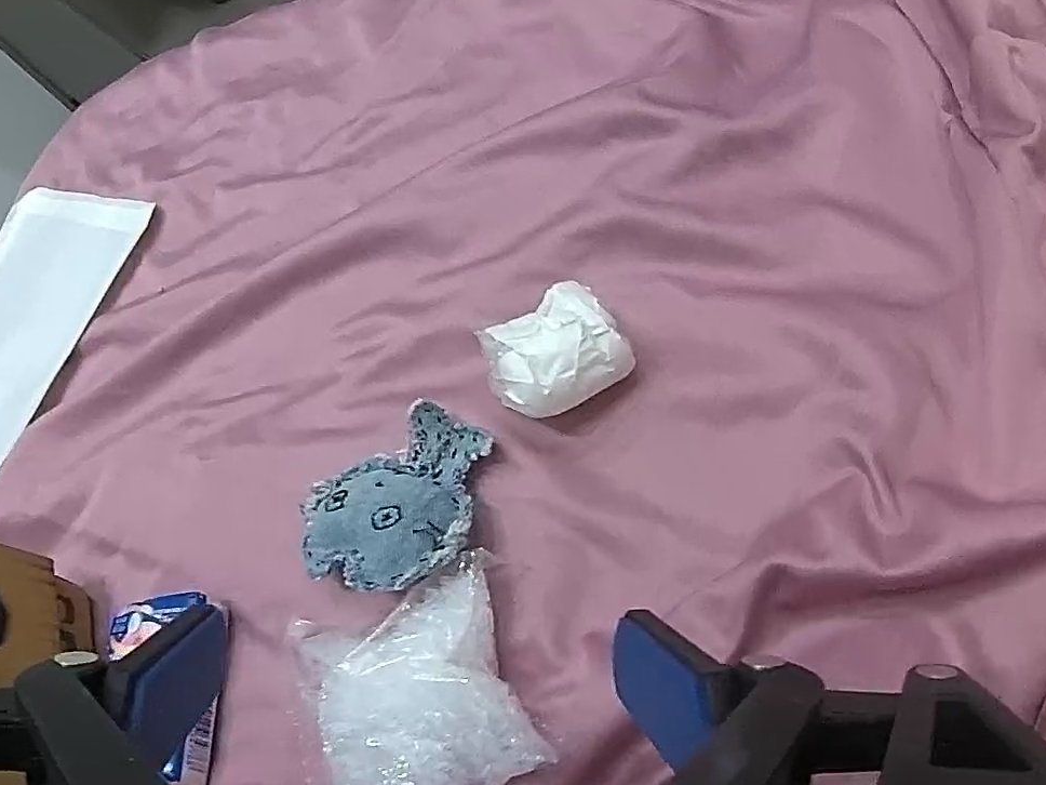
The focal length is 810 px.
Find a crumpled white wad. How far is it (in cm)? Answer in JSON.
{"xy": [557, 351], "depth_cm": 23.9}
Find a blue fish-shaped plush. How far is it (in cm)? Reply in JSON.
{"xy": [389, 508], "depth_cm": 25.2}
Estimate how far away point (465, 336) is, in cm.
29.1
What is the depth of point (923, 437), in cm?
19.0
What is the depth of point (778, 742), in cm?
7.2
